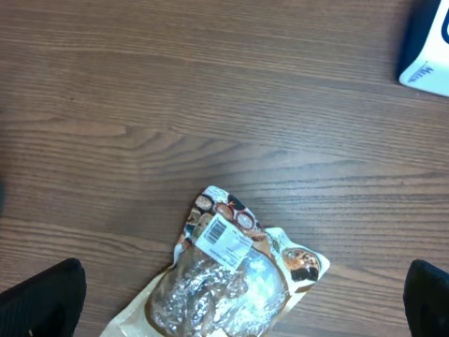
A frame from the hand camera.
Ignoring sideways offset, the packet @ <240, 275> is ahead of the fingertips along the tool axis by 15.8 cm.
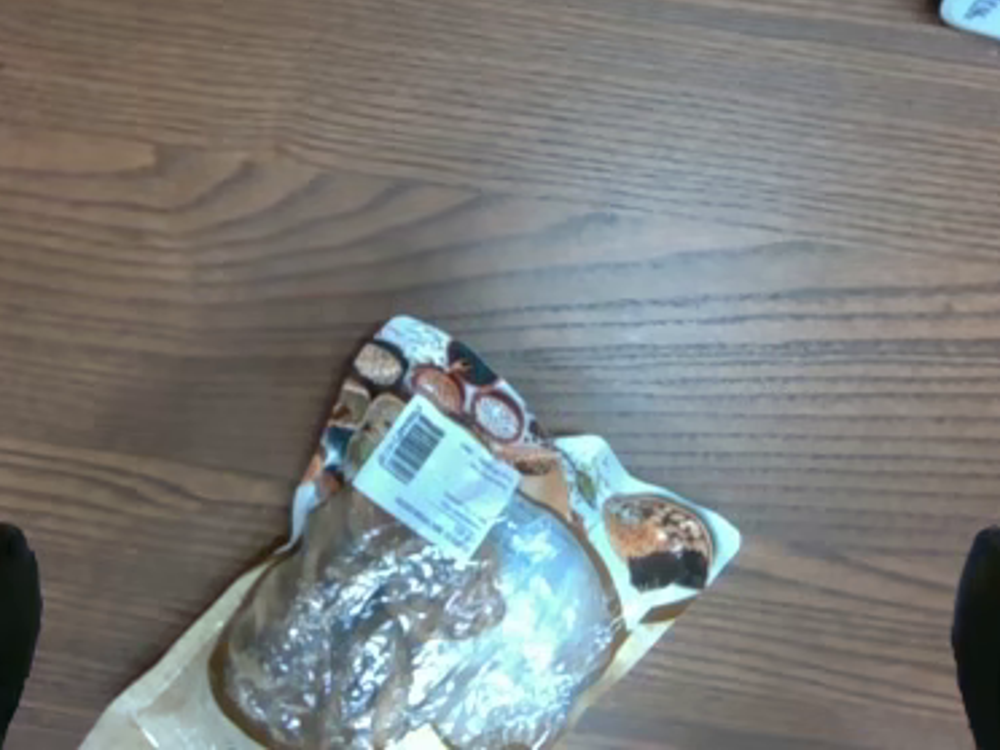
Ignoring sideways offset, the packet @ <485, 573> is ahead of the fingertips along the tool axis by 15.8 cm.
